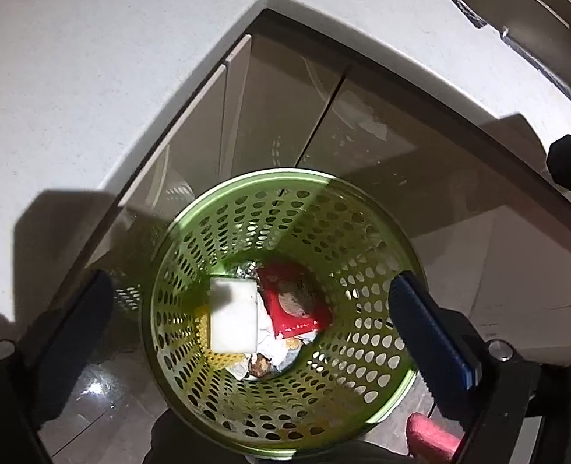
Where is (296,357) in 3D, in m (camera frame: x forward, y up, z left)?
(0.520, -0.190, -0.020)

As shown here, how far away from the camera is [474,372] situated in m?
0.073

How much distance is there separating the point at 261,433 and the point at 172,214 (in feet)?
0.726

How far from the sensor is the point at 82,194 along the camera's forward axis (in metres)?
0.141

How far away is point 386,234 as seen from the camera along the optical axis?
34.9 centimetres

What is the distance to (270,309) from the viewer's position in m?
0.502

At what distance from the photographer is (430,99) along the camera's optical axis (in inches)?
8.90

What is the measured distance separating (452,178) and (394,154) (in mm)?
58

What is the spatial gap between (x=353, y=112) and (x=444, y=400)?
0.250m

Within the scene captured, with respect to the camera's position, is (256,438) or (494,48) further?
(256,438)

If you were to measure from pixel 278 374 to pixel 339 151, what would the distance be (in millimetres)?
340

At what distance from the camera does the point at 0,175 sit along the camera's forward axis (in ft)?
0.436

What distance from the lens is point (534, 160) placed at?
214mm

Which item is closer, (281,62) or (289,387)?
(281,62)

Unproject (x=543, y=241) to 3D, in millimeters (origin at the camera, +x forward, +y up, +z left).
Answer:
(298, -20, -264)

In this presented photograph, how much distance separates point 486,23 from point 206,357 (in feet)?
1.654

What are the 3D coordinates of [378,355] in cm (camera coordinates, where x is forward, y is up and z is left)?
(37.4, -13.8, -10.4)

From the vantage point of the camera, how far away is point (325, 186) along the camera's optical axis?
13.36 inches

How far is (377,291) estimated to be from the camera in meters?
0.408

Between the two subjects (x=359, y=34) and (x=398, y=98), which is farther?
(x=398, y=98)

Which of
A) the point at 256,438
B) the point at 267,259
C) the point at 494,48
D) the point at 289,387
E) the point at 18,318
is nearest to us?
the point at 18,318

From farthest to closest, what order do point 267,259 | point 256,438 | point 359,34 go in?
point 267,259
point 256,438
point 359,34

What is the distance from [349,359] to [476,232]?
21.4 cm
